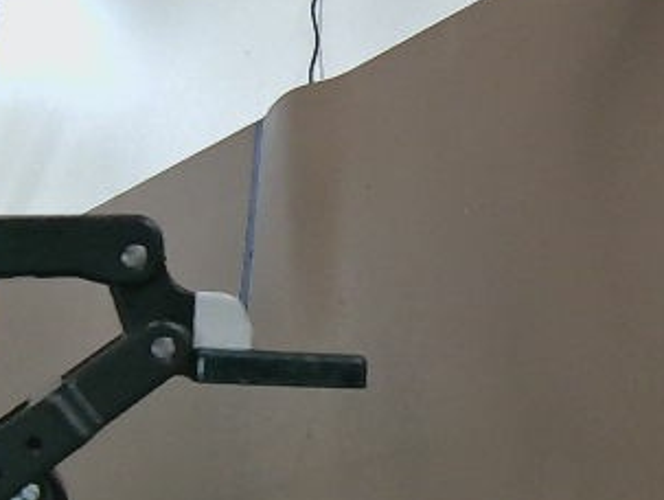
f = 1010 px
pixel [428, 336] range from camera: 0.615 metres
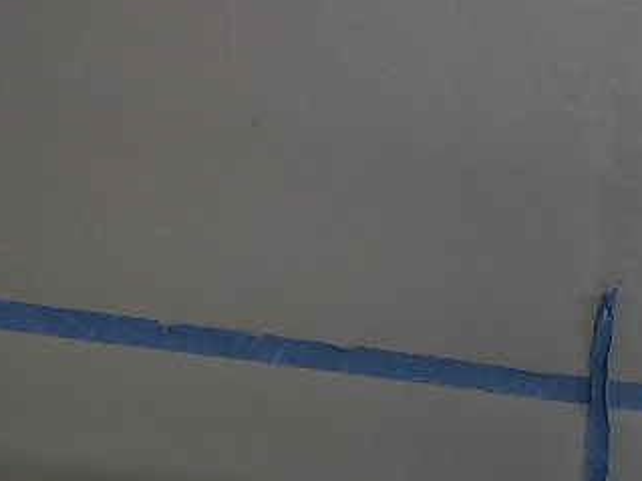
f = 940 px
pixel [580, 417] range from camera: 0.360 metres
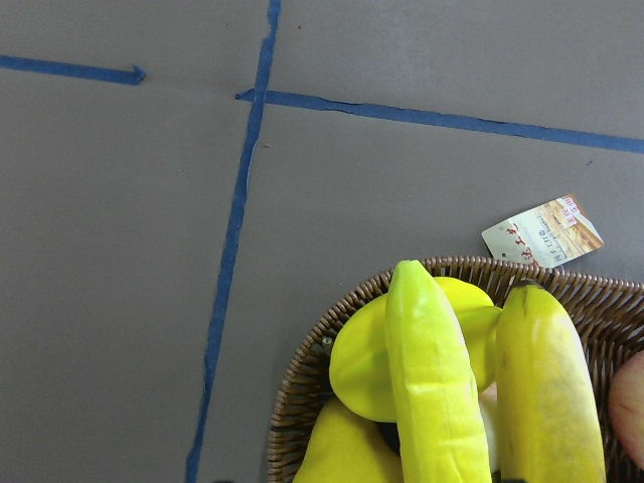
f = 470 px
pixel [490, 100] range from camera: 0.340 metres
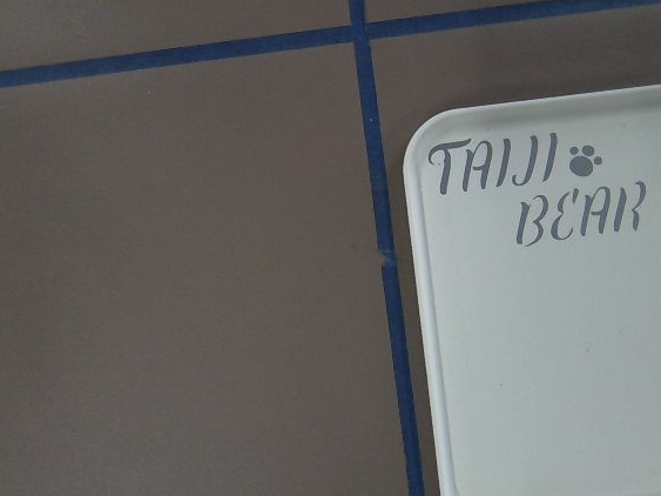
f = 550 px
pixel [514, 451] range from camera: 0.341 metres
